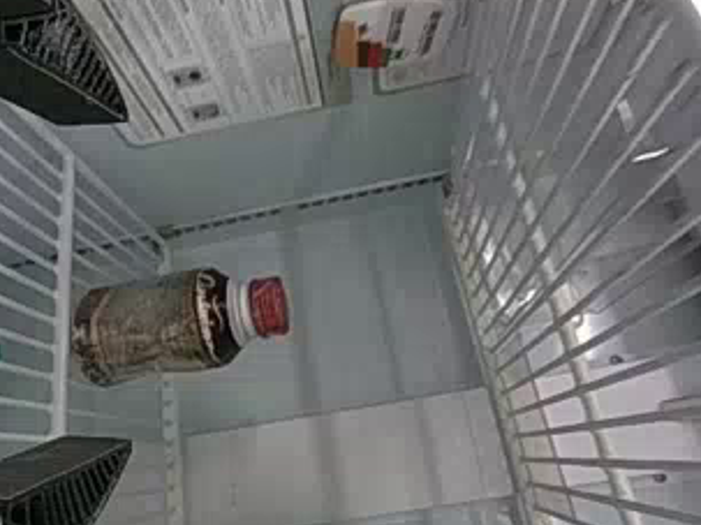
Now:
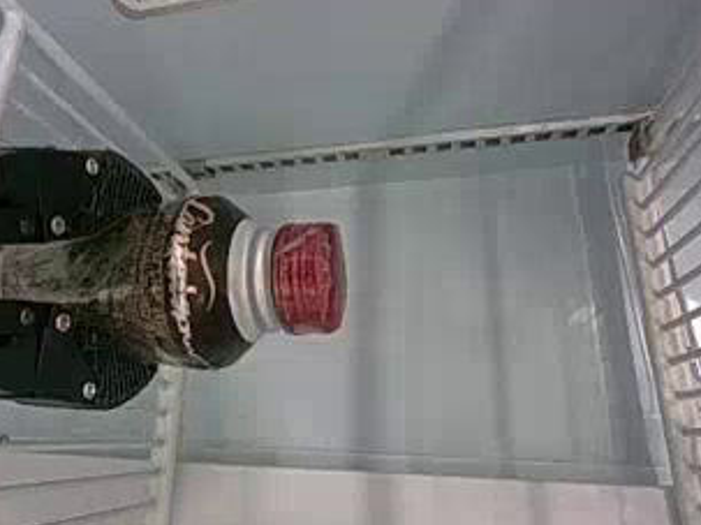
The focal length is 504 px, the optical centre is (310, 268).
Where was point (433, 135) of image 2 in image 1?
[326, 193]
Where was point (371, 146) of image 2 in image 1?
[286, 204]
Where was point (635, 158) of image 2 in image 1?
[447, 196]
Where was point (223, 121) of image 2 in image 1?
[187, 199]
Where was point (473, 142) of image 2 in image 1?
[351, 195]
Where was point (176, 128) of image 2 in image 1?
[155, 207]
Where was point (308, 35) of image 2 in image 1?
[243, 148]
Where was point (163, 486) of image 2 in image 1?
[176, 452]
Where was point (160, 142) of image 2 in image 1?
[142, 217]
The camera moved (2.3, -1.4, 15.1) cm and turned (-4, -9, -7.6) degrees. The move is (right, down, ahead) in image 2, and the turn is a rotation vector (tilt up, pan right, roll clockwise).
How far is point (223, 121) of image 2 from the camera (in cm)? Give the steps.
Same point in image 1: (187, 199)
Lens distortion: small
Corrected for the turn = (187, 199) rotated by (4, 9, 7.6) degrees = (280, 155)
Parallax in x = 280 - 223 = 57 px
Pixels from centre = 280 - 310 = -30 px
Depth = (focal length × move right - pixels from centre × move ahead) / parallax = (504 × 2.3 - (-30) × 15.1) / 57 = (1159.2 - (-453)) / 57 = 1612.2 / 57 = 28.3 cm
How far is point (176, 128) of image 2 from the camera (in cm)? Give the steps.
Same point in image 1: (155, 207)
Lens distortion: small
Corrected for the turn = (155, 207) rotated by (4, 9, 7.6) degrees = (248, 159)
Parallax in x = 248 - 176 = 72 px
Pixels from centre = 248 - 310 = -62 px
Depth = (focal length × move right - pixels from centre × move ahead) / parallax = (504 × 2.3 - (-62) × 15.1) / 72 = (1159.2 - (-936.2)) / 72 = 2095.4 / 72 = 29.1 cm
